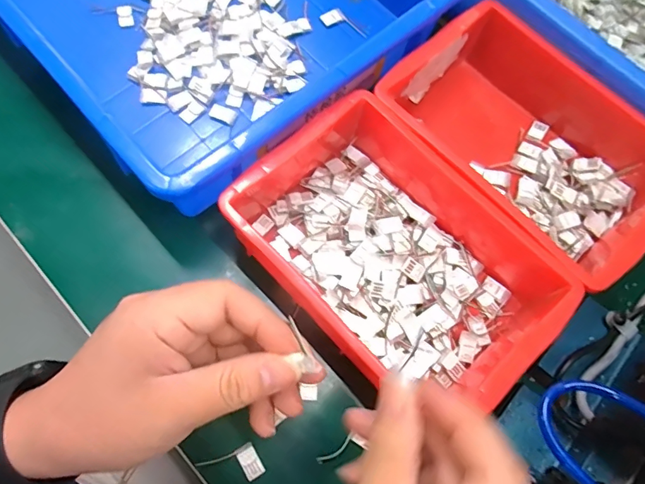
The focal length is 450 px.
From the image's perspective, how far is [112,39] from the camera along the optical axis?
36.7 cm

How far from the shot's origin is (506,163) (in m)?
0.366

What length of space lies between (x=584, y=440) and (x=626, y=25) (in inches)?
13.21

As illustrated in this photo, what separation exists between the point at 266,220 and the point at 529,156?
0.211m

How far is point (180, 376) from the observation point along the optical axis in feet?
0.656

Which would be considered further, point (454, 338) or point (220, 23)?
point (220, 23)

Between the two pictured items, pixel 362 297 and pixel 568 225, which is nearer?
pixel 362 297

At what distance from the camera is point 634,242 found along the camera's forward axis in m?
0.301

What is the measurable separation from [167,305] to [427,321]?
179mm

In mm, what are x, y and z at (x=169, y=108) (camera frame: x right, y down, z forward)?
(-120, -104, 350)

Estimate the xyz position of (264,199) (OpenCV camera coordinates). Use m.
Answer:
(-0.043, -0.030, 0.329)

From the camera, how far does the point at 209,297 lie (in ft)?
0.662

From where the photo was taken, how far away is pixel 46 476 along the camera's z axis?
0.651ft

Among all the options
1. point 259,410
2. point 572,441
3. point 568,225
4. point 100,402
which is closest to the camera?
point 100,402

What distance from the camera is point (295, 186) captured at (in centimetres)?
33.6

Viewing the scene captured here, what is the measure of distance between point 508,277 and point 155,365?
0.815 ft

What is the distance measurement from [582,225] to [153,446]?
0.322 meters

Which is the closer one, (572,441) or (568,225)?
(572,441)

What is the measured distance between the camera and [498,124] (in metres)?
0.381

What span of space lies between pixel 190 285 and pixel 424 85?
0.821ft

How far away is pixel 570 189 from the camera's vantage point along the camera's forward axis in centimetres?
35.0

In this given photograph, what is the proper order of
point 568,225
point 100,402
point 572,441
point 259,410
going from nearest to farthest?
point 100,402 < point 259,410 < point 572,441 < point 568,225

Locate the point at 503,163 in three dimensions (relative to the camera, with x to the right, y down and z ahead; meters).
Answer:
(0.140, -0.060, 0.366)
